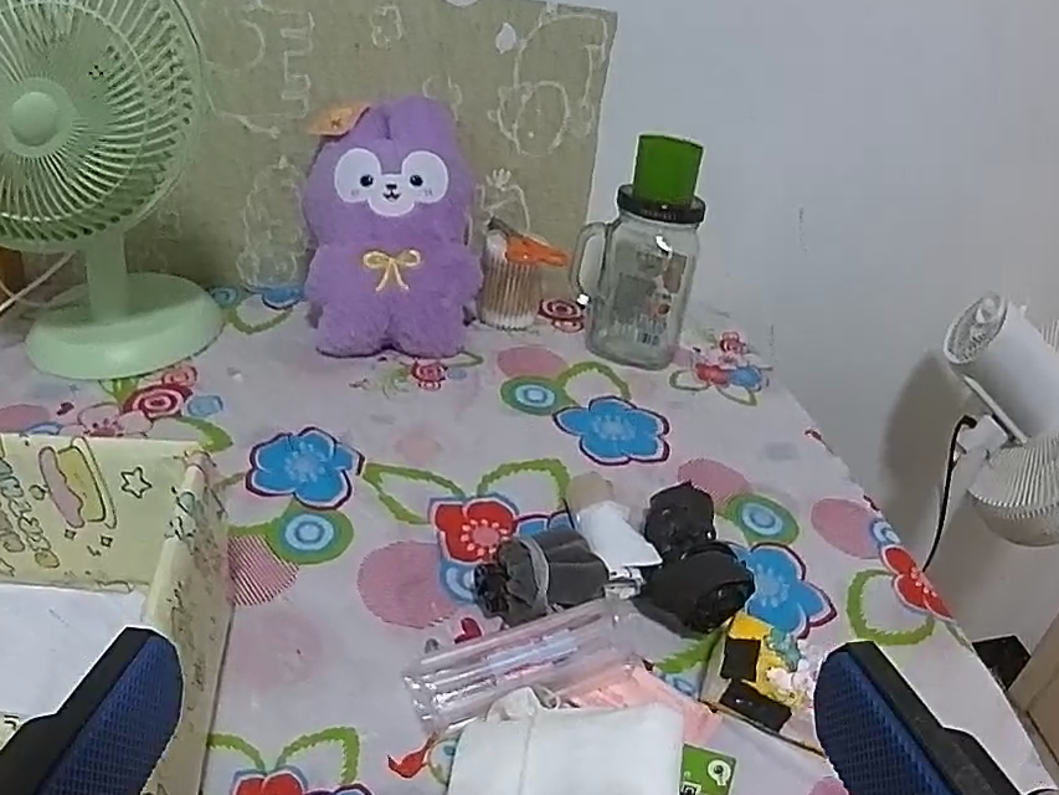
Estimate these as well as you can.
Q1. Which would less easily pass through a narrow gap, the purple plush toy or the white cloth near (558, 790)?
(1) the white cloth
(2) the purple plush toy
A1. 2

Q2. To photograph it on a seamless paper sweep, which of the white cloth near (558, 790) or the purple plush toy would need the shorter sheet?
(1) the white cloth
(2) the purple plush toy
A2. 1

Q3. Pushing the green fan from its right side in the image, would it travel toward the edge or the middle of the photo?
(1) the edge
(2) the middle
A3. 1

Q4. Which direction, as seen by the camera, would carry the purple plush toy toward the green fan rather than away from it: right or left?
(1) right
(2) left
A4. 2

